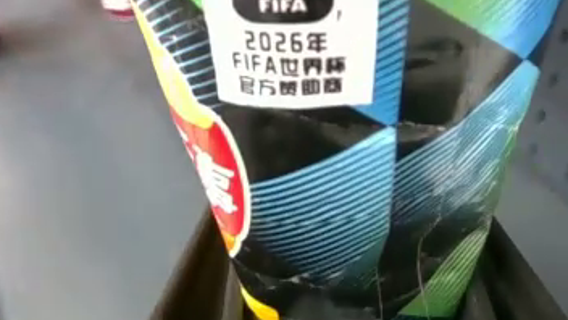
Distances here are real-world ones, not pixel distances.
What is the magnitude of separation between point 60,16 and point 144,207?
29.4 cm

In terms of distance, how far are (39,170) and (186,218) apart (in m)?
0.121

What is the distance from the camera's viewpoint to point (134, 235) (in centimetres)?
30.9

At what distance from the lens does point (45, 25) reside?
0.517 metres

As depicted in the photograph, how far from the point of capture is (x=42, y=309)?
10.96 inches

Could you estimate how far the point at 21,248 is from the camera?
0.311 metres

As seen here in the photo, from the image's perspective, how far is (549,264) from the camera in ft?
0.854

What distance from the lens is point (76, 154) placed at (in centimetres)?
37.0

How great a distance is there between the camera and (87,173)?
353 mm

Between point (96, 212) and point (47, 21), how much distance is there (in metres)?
0.279

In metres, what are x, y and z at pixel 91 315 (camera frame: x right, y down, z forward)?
(-0.100, 0.081, 0.272)

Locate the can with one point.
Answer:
(346, 147)

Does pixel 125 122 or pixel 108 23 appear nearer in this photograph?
pixel 125 122

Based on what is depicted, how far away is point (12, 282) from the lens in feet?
0.964

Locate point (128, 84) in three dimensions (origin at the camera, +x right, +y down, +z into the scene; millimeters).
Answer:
(-122, -58, 426)

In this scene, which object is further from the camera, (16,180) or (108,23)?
(108,23)

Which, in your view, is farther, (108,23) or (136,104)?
(108,23)

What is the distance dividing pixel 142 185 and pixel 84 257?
2.36 inches
